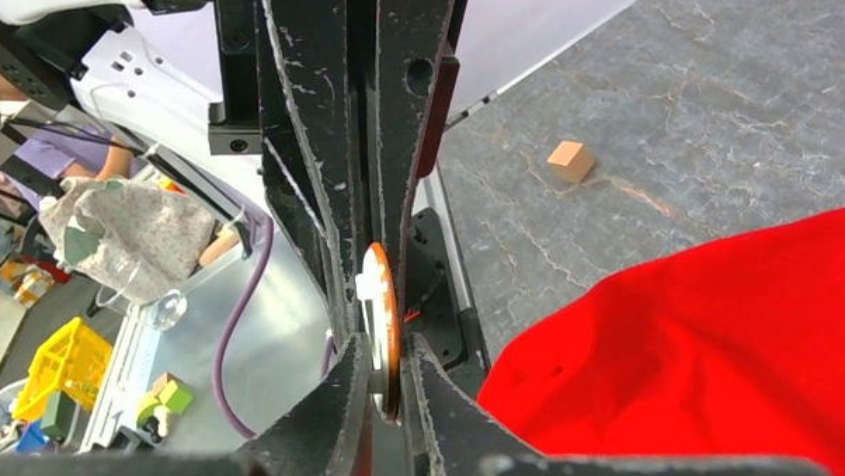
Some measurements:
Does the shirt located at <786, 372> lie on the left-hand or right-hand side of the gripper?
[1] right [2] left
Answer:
[1] right
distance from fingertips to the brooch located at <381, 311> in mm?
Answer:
14 mm
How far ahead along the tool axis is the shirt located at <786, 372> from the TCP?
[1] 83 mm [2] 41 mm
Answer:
[1] 83 mm
